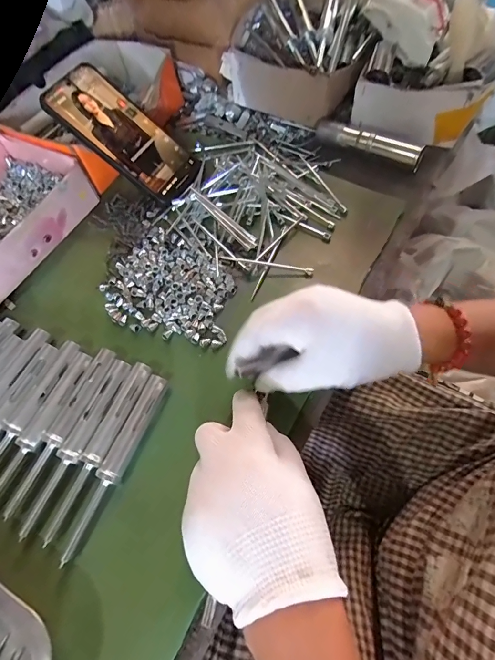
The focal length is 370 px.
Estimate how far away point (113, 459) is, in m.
0.283
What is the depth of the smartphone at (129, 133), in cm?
40.2
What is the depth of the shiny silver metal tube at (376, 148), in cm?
41.8
